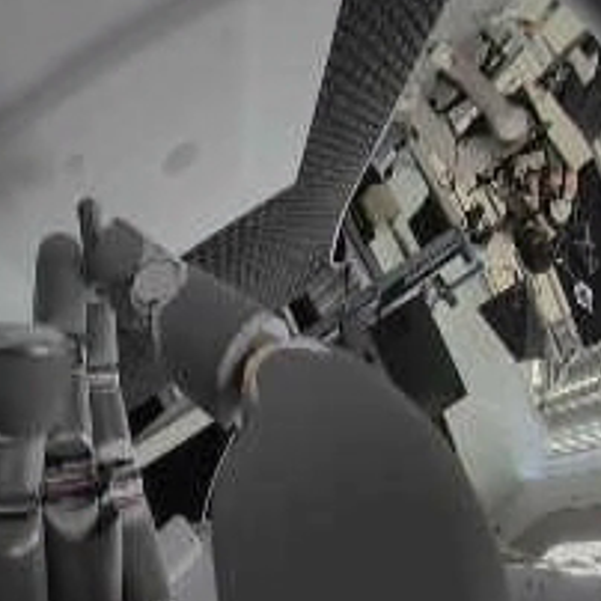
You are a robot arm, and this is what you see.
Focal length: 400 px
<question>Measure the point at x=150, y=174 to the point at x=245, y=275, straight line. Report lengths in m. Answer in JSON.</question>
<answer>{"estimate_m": 0.232}</answer>
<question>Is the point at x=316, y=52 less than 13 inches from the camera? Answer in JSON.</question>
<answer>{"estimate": true}</answer>
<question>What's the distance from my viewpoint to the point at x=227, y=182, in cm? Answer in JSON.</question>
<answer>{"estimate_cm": 21.9}</answer>
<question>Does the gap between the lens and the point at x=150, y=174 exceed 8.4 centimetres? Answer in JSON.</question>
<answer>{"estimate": true}</answer>
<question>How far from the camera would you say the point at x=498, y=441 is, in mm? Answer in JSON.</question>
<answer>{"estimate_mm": 3596}</answer>
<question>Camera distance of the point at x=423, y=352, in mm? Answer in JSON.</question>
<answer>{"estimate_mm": 1306}</answer>
